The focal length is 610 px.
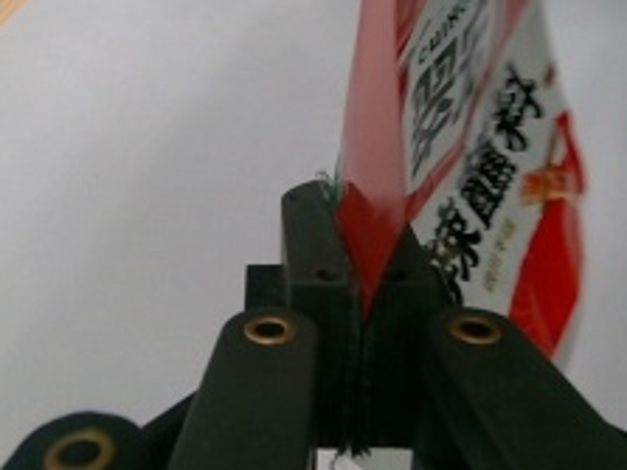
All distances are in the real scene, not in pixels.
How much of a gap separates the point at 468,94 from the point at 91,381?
7.82 inches

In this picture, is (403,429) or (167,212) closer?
(403,429)

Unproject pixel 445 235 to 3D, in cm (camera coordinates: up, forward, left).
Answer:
(0.0, 18.1, -3.8)

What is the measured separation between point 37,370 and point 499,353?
0.811 feet

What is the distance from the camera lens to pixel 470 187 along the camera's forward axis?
0.604ft

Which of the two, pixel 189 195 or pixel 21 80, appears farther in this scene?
pixel 21 80

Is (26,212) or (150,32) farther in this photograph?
(150,32)

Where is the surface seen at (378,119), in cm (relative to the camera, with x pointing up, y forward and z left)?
(1.7, 8.8, -0.9)

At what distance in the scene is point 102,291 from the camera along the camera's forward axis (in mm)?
285

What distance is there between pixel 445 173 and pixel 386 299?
0.09 metres

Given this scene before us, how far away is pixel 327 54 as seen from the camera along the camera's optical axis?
0.35 metres

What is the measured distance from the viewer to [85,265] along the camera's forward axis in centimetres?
29.3

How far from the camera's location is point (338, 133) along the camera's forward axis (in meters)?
0.32

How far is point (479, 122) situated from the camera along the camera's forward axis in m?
0.17

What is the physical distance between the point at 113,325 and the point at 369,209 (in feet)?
0.70

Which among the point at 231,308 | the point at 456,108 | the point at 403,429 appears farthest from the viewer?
the point at 231,308

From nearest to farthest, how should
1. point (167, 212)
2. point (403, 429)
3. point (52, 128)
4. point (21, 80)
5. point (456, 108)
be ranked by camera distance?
point (403, 429)
point (456, 108)
point (167, 212)
point (52, 128)
point (21, 80)

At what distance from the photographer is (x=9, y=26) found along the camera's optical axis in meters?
0.40

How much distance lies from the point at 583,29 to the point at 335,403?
325 mm

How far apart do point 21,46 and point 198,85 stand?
13.6 cm

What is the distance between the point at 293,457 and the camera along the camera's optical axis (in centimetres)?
5.7

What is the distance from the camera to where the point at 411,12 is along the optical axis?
12.1 centimetres

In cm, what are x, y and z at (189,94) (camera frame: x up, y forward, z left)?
(8.2, 34.5, 7.2)
